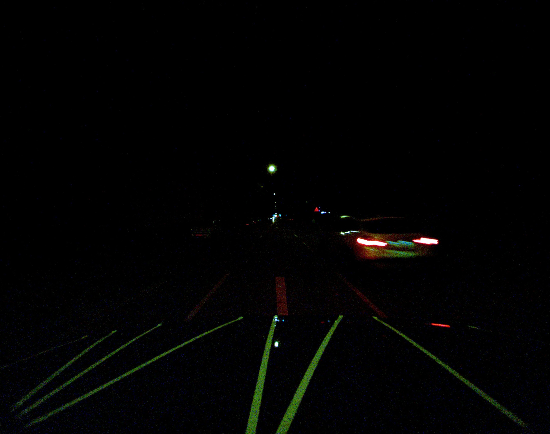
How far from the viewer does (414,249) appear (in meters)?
3.20

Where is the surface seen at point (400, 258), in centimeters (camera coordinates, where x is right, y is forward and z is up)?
(206, 321, -66)

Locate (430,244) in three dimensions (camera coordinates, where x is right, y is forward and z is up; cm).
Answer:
(262, 328, -44)

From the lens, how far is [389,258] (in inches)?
132

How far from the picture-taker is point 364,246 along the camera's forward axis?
13.3ft

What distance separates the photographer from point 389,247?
3371 millimetres

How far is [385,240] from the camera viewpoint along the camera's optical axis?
354cm

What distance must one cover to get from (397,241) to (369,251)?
1.89ft

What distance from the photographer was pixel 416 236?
11.9ft

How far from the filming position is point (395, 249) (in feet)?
10.8

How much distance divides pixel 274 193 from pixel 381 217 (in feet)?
143

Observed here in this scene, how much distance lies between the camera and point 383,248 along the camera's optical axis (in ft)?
11.4

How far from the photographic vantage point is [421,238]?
3.61 metres

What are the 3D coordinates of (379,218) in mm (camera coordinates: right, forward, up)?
(6731, 12617, 44)

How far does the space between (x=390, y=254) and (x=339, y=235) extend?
94.1 inches
